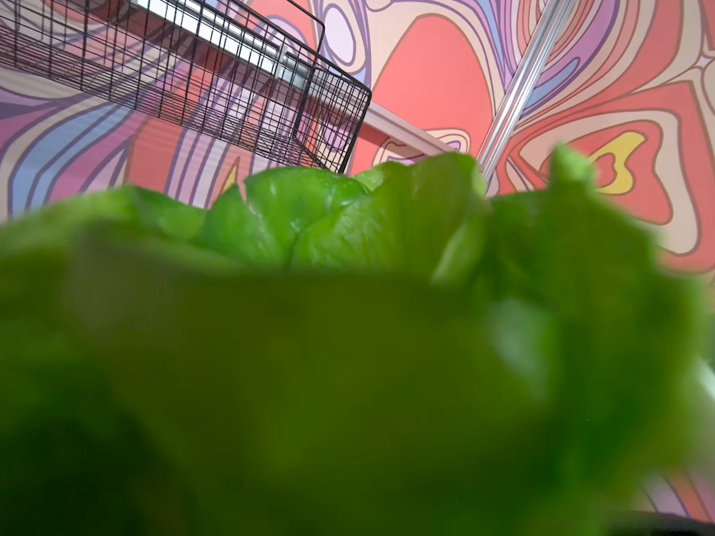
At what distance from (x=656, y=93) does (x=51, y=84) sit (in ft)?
2.526

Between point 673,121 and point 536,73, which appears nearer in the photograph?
point 673,121

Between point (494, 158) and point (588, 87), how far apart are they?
0.190 m

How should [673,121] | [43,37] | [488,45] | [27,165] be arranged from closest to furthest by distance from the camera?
[43,37]
[27,165]
[673,121]
[488,45]

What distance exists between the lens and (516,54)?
57.4 centimetres

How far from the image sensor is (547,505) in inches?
2.46

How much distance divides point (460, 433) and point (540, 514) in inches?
0.90

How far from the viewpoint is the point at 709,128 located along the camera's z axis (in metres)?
0.365

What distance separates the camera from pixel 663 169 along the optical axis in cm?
40.2

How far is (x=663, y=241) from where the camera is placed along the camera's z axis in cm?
39.6

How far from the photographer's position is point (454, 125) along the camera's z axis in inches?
22.86

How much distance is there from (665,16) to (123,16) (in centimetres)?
72.0

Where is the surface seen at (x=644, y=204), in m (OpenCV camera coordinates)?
(0.435, -0.091, 0.417)

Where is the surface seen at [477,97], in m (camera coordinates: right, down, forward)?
(0.238, -0.315, 0.576)

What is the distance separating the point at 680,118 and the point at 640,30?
0.163 metres

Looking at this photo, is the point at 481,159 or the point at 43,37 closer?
the point at 43,37

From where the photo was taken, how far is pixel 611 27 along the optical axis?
0.474 m

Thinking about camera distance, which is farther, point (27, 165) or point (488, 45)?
point (488, 45)

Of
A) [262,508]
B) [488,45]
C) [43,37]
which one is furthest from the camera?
[488,45]

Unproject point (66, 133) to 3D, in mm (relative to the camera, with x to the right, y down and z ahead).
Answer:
(-309, -136, 360)

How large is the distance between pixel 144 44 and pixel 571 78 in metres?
0.655

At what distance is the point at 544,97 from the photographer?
0.562m

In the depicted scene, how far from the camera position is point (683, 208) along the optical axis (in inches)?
14.99
